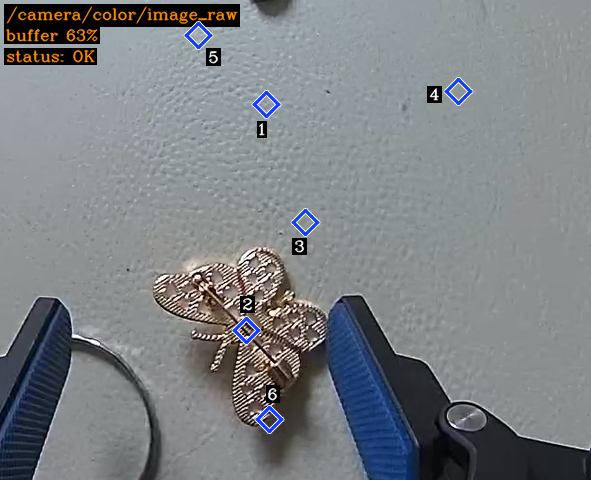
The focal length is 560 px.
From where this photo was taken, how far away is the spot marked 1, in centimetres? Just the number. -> 14.6
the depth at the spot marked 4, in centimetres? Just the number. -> 14.1
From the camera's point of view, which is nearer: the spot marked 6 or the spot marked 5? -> spot marked 6
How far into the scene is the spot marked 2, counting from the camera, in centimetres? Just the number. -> 13.3
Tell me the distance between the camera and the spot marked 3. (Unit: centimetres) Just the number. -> 13.8
